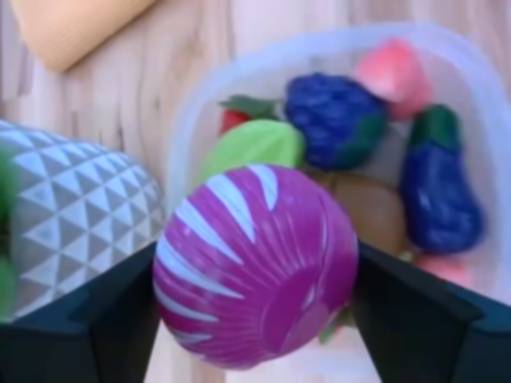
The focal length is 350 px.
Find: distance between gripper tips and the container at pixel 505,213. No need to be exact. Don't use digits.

Sixteen centimetres

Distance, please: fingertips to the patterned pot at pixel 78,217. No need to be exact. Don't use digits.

Ten centimetres

